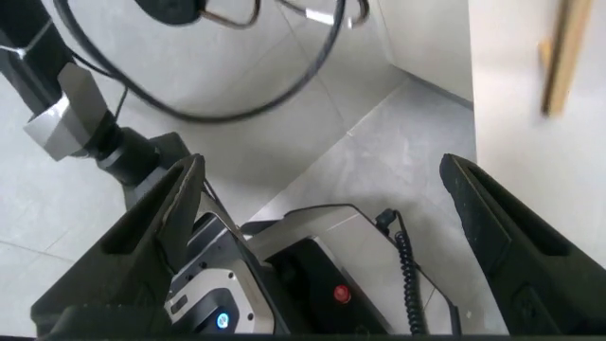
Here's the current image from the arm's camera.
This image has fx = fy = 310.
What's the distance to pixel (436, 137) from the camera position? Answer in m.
0.851 meters

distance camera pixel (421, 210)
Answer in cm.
77.6 centimeters

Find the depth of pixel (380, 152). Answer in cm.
91.2 centimeters

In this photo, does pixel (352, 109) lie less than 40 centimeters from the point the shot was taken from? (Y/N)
N

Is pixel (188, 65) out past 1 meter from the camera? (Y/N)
N

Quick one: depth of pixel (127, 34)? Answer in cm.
57.9 centimeters

